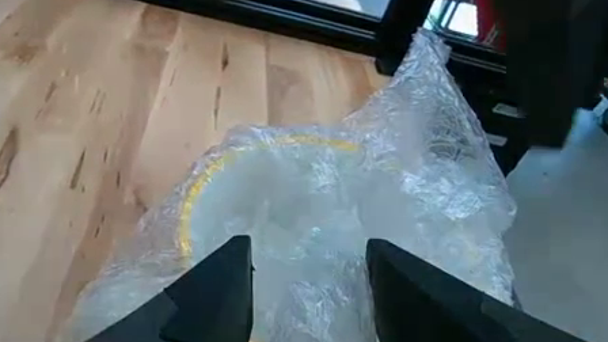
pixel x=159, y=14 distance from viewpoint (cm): 36
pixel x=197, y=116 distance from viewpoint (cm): 28
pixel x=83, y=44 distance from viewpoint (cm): 30
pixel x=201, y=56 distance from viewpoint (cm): 33
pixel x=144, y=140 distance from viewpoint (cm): 25
